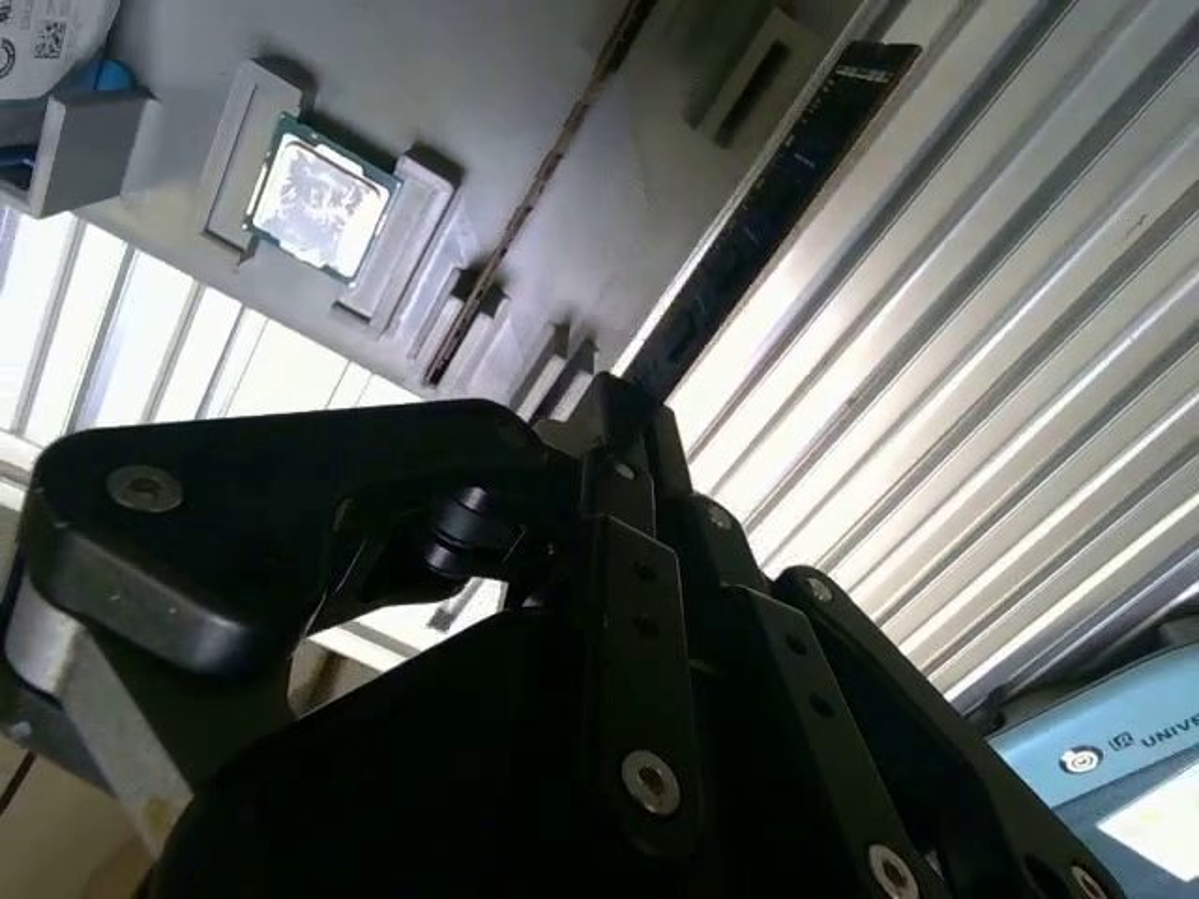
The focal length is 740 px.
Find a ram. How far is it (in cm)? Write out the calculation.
Pixel: (787, 188)
Endpoints: (639, 386), (887, 43)
Size in pixels = sqrt((887 - 639)**2 + (386 - 43)**2) = 423 px
Physical size ~ 7.8 cm
Depth = focal length * physical size / size in pixels = 740 * 7.8 / 423 = 13.6 cm
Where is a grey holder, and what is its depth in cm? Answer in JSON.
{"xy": [489, 96], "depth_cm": 21.2}
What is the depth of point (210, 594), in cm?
6.6
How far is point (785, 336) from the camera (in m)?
0.257
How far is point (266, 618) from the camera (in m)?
0.067
